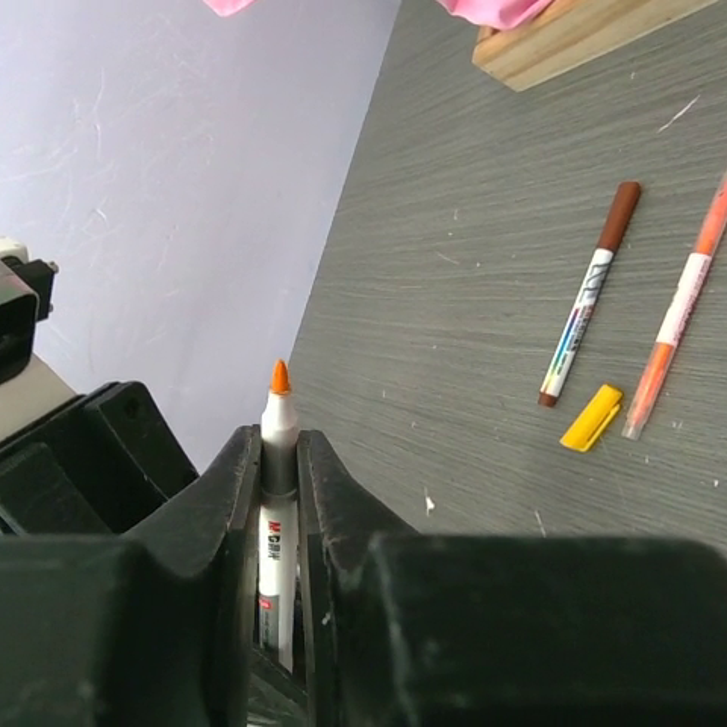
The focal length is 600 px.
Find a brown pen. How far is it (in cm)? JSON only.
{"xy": [588, 303], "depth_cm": 35.5}
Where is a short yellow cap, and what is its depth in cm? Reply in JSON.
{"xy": [592, 420], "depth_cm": 32.8}
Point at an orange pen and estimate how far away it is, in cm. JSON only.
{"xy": [686, 296], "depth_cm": 30.0}
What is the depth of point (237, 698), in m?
0.075
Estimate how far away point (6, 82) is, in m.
0.631
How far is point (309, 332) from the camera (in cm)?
70.5
